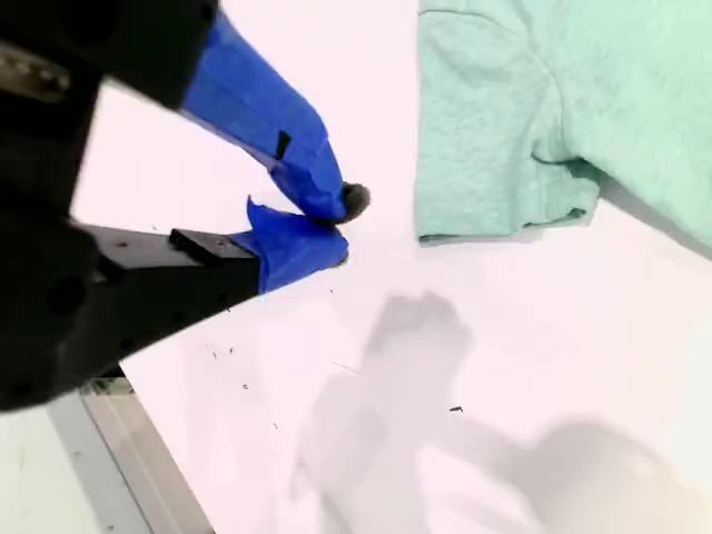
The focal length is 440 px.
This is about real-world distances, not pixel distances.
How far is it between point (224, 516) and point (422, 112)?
215 millimetres

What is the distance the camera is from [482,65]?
0.513 feet

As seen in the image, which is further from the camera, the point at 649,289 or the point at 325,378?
the point at 325,378

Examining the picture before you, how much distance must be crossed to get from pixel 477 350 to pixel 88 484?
0.313m

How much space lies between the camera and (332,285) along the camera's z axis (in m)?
0.196

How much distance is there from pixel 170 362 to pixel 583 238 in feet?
0.765

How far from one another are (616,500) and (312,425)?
117 mm

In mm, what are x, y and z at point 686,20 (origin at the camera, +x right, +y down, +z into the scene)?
(91, -70, 121)

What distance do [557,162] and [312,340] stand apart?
4.83 inches

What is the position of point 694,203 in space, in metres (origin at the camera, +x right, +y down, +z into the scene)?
(0.090, -0.019, 0.117)

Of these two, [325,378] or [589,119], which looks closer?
[589,119]

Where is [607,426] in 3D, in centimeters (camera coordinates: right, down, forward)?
(7.1, 4.4, 12.4)

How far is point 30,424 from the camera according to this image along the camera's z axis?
13.96 inches

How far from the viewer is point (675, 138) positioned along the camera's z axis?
0.396ft

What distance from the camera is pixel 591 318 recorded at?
0.130m

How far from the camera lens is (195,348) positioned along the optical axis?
251 millimetres

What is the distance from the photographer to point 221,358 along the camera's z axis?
23.6 cm

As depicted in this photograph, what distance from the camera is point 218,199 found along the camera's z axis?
0.245 m

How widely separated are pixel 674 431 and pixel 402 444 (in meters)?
0.087

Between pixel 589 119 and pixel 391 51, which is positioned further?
pixel 391 51

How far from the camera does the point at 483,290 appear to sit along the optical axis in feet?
0.500
